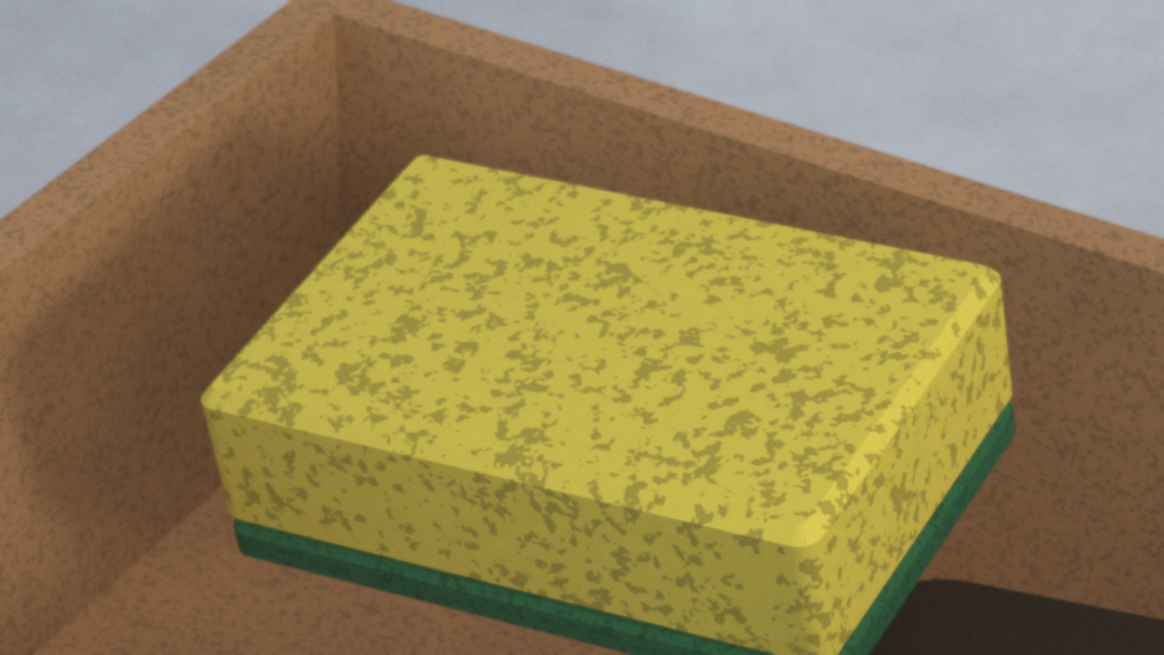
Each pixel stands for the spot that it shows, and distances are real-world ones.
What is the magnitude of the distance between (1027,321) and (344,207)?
0.413 ft

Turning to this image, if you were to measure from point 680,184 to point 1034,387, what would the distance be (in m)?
0.065

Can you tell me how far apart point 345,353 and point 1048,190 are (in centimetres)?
22.6

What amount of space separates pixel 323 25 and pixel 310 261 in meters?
0.043

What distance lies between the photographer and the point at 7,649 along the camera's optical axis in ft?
2.036

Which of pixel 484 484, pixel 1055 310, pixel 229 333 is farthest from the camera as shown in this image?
pixel 229 333

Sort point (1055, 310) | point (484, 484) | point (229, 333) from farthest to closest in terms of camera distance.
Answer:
point (229, 333), point (1055, 310), point (484, 484)

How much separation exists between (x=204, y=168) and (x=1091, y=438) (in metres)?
0.144

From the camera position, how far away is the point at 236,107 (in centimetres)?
63.3

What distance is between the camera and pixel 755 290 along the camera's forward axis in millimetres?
560

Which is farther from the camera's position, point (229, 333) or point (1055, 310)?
point (229, 333)

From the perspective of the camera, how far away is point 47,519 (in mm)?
620

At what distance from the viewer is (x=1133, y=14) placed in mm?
807

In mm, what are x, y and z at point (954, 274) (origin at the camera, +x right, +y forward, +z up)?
(52, 557, 7)

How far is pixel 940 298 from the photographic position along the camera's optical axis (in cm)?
55.3

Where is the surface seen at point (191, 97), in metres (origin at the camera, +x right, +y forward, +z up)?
(-0.061, 0.629, 0.036)

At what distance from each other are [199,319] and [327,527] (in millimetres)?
88

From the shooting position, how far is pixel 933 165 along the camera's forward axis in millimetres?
758

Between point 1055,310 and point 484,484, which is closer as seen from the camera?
point 484,484

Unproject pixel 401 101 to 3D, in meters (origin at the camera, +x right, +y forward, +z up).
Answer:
(-0.029, 0.653, 0.037)

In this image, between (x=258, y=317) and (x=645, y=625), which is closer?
(x=645, y=625)

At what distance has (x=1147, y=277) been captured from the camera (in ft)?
1.945

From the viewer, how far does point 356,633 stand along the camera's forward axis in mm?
633
